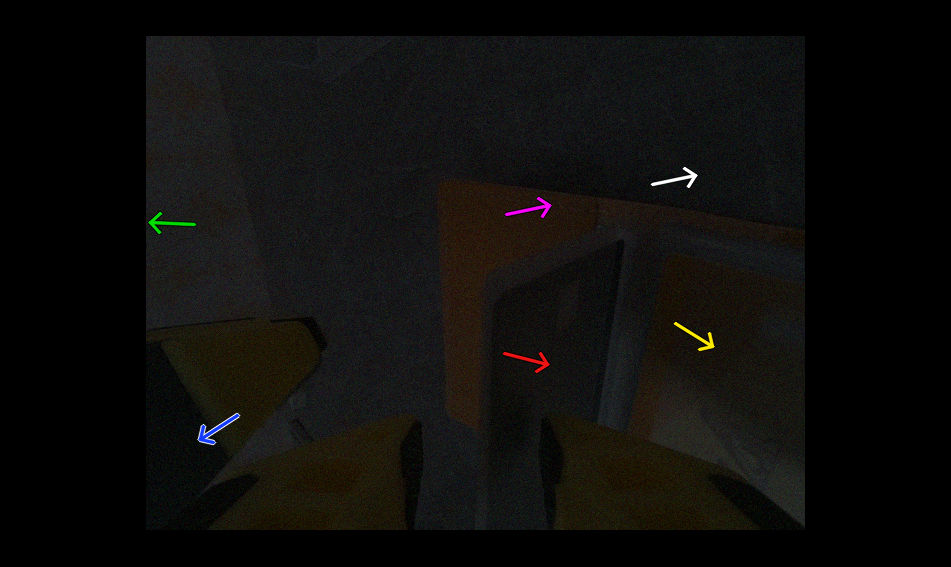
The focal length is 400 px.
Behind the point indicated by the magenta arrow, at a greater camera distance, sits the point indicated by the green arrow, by 13.0in.
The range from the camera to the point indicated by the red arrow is 3.6in.
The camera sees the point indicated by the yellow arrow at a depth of 3.7in.
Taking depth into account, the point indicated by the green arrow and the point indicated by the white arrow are 21.7in apart.
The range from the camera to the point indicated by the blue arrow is 4.0in.
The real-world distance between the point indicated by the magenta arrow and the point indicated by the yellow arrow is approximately 2.2in.
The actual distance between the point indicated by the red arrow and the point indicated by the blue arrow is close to 3.6in.
